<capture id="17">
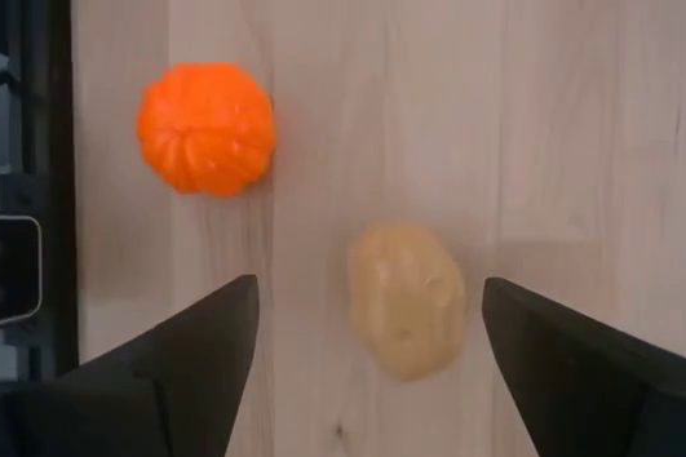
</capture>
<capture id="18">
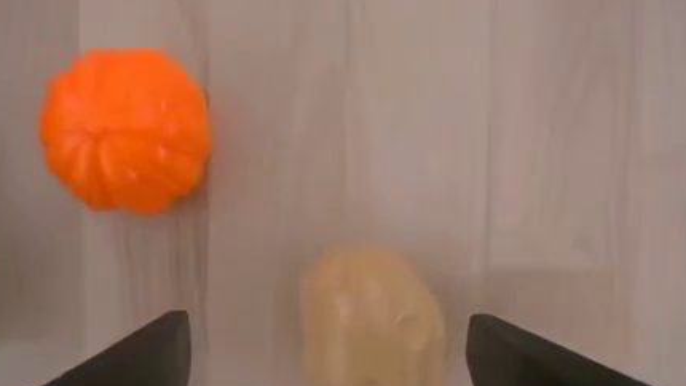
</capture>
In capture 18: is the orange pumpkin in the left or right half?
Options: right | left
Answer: left
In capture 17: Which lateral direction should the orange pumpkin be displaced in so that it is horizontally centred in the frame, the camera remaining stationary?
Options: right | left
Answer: right
